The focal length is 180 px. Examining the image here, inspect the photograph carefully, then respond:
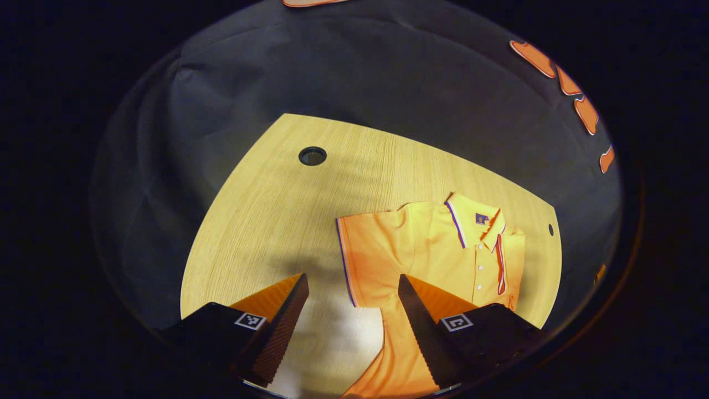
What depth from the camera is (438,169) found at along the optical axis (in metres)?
0.369

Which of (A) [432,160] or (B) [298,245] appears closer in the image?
(B) [298,245]

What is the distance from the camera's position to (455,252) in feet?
0.894

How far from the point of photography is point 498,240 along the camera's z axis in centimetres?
28.6

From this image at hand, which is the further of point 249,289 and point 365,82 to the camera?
point 365,82

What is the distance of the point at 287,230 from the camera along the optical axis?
0.259 metres

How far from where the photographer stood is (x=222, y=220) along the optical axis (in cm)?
24.4

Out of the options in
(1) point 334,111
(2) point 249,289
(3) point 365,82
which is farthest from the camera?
(1) point 334,111

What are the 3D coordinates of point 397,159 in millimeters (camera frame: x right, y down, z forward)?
(95, -110, 366)

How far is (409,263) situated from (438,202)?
0.502 feet

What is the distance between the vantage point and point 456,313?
7.2 cm

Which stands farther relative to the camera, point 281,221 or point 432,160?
point 432,160

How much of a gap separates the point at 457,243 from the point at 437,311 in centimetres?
24.8

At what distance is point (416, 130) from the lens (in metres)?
0.378

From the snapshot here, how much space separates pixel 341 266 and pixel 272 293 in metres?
0.154

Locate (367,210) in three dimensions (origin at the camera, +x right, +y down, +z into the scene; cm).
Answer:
(2.2, 1.2, 29.6)

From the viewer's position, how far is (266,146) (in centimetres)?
33.5

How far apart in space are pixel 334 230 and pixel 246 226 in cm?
14.6

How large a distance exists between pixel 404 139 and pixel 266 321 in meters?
0.455

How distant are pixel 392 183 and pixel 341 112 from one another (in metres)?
0.218

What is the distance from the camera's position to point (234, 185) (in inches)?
10.99

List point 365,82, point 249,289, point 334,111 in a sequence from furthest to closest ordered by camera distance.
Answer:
point 334,111, point 365,82, point 249,289

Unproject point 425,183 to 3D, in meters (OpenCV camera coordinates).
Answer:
(0.145, -0.047, 0.342)
